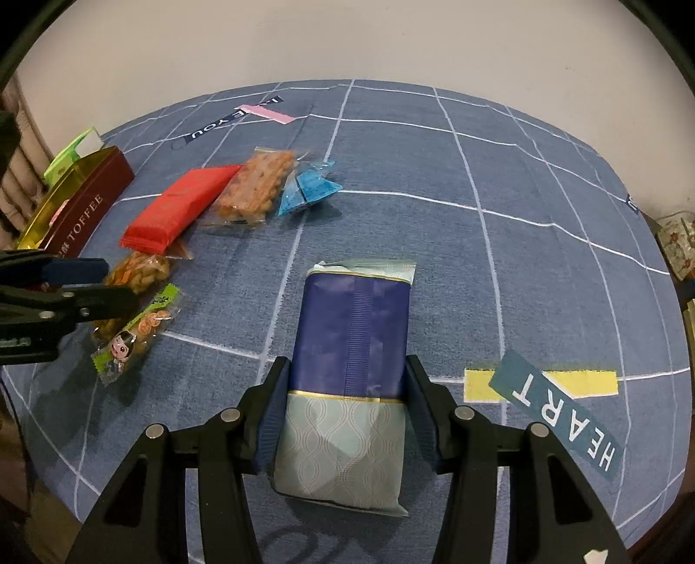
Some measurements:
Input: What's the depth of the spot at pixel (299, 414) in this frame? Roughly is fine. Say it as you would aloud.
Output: four inches
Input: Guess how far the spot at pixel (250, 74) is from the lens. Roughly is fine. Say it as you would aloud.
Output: thirteen inches
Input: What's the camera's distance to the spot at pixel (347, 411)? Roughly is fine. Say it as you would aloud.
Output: four inches
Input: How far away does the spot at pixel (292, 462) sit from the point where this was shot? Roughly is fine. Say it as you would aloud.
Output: four inches
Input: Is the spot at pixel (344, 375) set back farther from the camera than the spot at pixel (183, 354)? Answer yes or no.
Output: no
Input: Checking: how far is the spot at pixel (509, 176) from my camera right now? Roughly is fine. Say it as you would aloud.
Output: eight inches
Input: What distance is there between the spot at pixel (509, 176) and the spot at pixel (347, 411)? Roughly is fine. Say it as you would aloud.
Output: ten inches
